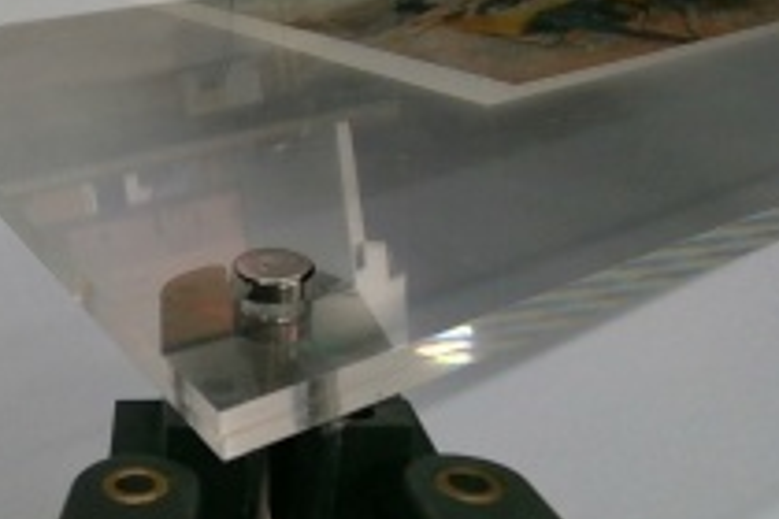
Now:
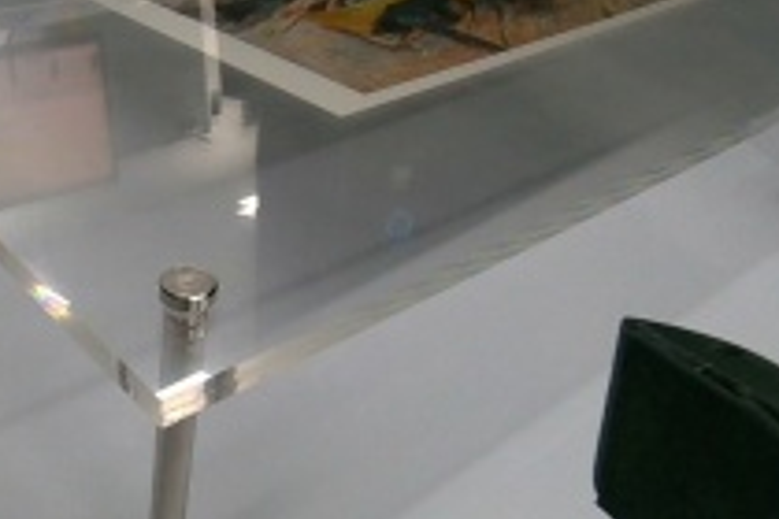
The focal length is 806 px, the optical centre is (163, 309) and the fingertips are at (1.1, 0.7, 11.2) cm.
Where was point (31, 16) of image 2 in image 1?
[130, 43]
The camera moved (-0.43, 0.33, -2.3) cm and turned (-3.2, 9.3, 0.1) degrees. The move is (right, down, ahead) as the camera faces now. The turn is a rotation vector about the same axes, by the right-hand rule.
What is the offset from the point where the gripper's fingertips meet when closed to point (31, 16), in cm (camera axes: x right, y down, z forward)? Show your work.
In image 1: (130, 43)
Lens distortion: small
Corrected for the turn = (130, 43) rotated by (3.2, -9.3, -0.1) degrees = (-6, -14)
Shift in x = -6 − 31 = -37 px
Pixels from centre = -6 − 163 = -169 px
Depth = (focal length × move right − pixels from centre × move ahead) ÷ shift = (806 × (-0.43) − (-169) × (-2.3)) ÷ (-37) = (-346.58 − 388.7) ÷ (-37) = -735.28 ÷ (-37) = 19.9 cm
Right of the camera = (x − centre x) × depth ÷ focal length = (31 − 163) × 19.9 ÷ 806 = -3.3 cm
Down from the camera = (y − centre y) × depth ÷ focal length = (16 − 309) × 19.9 ÷ 806 = -7.2 cm
Offset = (right, down, depth) − fingertips = (-3.3, -7.2, 19.9) − (1.1, 0.7, 11.2) = (-4.4, -7.9, 8.7) cm
Is that point where the fingertips would close? no
